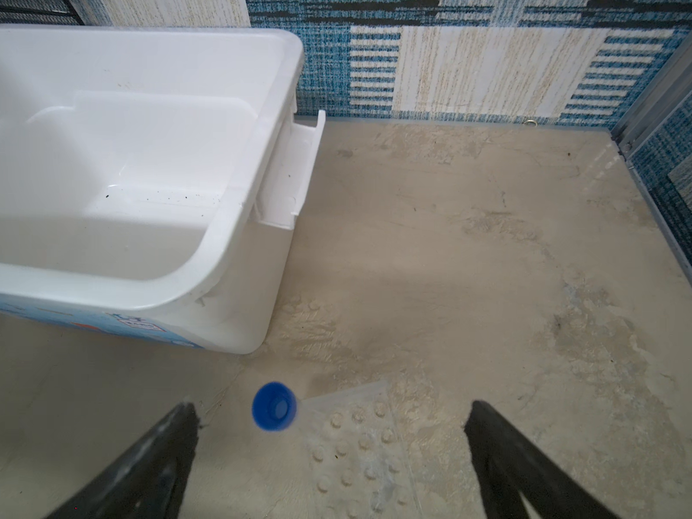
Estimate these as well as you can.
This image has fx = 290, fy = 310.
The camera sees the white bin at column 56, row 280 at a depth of 0.12 metres.
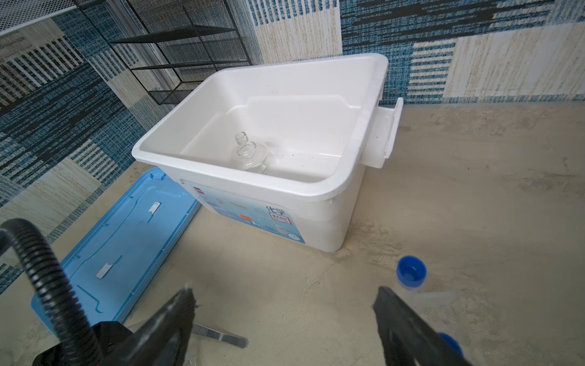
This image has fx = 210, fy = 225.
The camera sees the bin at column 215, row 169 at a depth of 0.23 metres.
